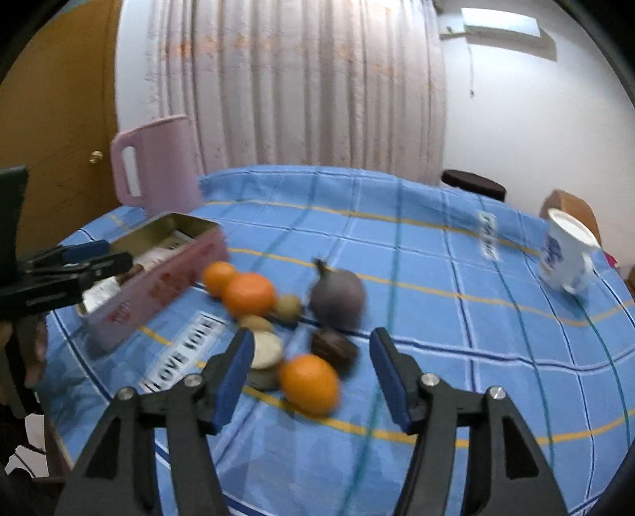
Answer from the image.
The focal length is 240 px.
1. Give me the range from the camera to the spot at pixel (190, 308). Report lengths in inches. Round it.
9
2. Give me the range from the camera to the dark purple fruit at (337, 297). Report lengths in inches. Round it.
7
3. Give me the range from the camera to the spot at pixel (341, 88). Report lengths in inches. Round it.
44
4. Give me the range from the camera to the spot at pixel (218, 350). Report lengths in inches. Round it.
7
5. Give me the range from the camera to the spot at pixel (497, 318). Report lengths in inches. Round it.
7
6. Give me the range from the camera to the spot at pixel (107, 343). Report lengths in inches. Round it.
6
